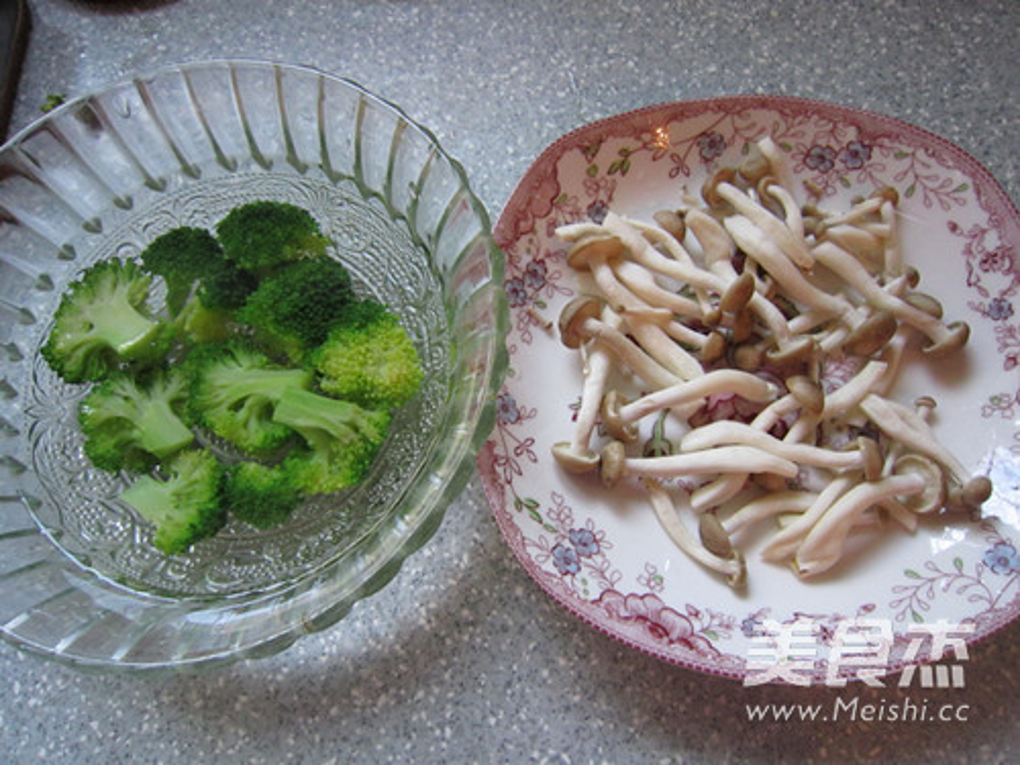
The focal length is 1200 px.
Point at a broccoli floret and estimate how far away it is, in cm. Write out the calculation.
Location: (105, 323)
Endpoints: (56, 372), (151, 278)
Size in pixels = sqrt((151 - 56)**2 + (372 - 278)**2) = 134 px
Real size ~ 5.0 cm
Distance = focal length * real size / size in pixels = 1200 * 5.0 / 134 = 44.8 cm
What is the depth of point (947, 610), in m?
0.45
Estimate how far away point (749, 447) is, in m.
0.46
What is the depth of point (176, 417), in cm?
44.4
